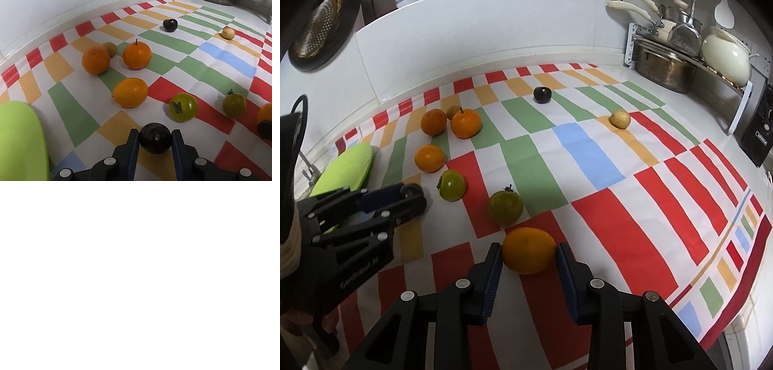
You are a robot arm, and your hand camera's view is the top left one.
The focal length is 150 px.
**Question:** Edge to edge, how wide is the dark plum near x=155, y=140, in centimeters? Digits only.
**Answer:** 2.8

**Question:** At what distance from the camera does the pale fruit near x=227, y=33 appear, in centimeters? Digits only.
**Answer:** 26.8

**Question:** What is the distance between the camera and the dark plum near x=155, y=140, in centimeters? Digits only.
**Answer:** 11.2

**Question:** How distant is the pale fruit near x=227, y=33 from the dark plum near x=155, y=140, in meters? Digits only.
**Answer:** 0.273

